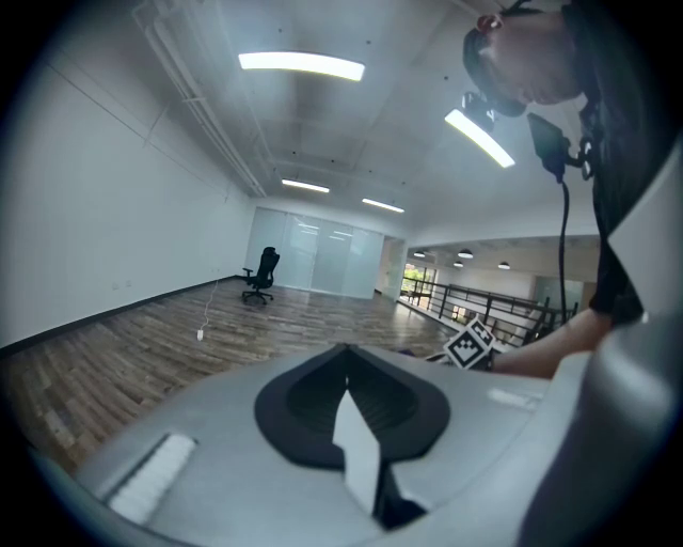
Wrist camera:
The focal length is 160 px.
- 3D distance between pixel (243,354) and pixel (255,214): 4.23 meters
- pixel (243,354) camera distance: 1.36 meters
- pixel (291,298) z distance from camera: 3.61 meters
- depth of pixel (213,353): 1.21 meters
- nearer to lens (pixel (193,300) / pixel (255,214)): Pixel (193,300)
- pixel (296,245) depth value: 4.63 meters
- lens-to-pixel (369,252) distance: 5.09 meters
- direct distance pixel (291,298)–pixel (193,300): 2.00 meters
